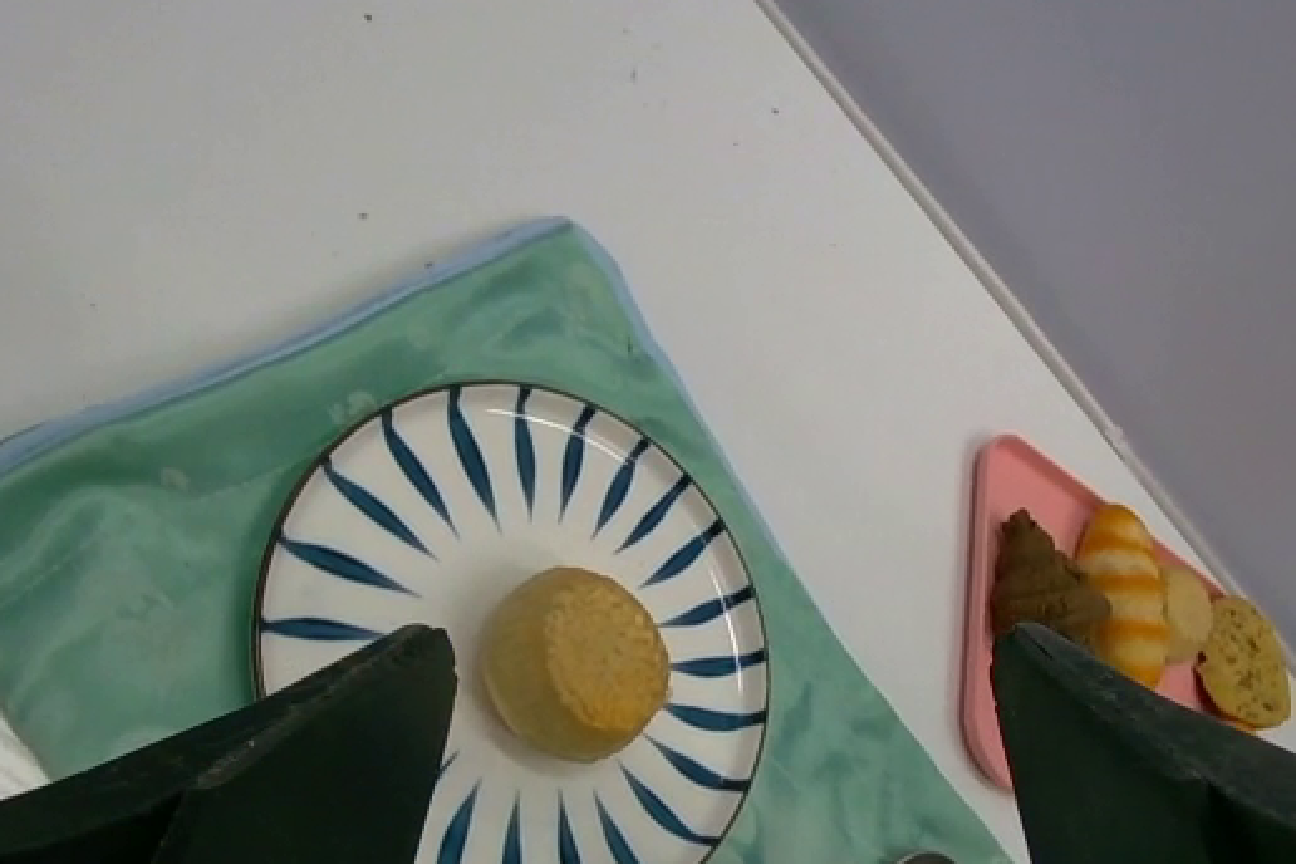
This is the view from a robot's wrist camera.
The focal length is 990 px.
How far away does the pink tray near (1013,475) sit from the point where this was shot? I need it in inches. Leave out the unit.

24.0

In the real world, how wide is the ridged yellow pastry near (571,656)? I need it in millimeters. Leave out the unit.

64

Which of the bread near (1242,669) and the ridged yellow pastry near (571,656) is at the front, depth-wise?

ridged yellow pastry

